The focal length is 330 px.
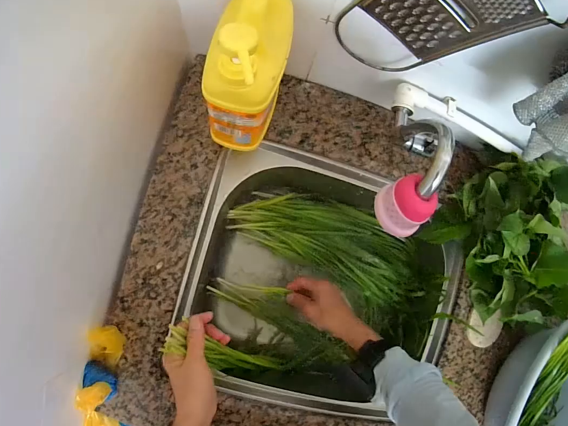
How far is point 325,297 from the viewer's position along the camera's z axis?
0.47 m

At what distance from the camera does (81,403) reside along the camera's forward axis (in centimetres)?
32.8

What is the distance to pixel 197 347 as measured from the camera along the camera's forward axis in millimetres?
342

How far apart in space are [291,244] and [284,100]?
0.25 meters

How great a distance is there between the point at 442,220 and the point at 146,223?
0.44 meters

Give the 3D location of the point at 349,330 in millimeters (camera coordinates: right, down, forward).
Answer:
(93, 156, 425)

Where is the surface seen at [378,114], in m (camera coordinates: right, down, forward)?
(0.151, -0.153, 0.489)

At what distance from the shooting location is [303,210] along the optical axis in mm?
576

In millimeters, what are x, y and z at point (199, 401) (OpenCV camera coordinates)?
(-85, 203, 308)

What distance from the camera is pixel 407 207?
0.866 feet

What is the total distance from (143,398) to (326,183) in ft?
1.49

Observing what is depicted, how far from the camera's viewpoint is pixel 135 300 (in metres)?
0.40

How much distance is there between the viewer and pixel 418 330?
510mm

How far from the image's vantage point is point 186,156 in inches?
17.10

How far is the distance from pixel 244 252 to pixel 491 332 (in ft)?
1.52

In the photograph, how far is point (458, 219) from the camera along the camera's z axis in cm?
48.5
